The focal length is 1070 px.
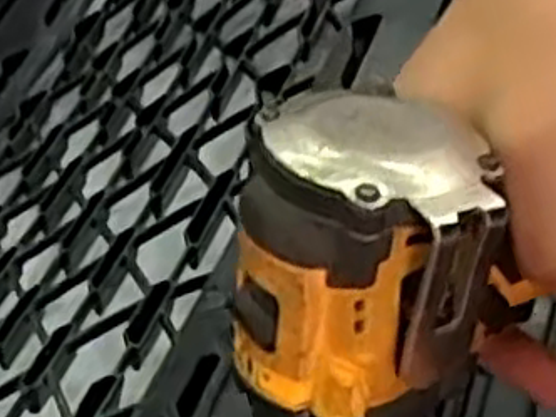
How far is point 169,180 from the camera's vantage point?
1.879ft

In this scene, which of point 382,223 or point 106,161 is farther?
point 106,161

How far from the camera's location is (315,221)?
0.829 ft

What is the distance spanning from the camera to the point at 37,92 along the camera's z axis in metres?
0.689

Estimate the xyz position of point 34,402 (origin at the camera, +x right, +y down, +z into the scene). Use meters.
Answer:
(-0.106, 0.085, 0.467)

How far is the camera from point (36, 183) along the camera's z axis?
0.636 meters

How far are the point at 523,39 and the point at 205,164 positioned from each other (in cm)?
30.4

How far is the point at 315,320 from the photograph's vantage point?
0.263m

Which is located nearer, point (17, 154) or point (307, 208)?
point (307, 208)

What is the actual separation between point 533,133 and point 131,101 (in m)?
0.425

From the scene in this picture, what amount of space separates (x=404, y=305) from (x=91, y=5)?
54.3 centimetres

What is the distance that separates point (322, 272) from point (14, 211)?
1.276ft

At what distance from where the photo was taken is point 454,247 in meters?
0.245

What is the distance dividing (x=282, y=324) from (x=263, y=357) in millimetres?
14

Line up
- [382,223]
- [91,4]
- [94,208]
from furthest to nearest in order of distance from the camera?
[91,4] → [94,208] → [382,223]

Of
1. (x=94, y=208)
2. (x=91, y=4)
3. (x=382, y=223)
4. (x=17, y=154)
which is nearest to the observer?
(x=382, y=223)

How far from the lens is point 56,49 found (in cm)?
72.6

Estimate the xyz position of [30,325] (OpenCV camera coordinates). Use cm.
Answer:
(-11.9, 5.7, 52.0)

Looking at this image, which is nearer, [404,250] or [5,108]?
[404,250]

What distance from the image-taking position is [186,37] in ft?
2.279

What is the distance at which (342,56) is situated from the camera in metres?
0.638

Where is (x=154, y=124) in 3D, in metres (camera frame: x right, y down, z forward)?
(-0.071, -0.049, 0.627)

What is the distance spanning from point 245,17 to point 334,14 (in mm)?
55
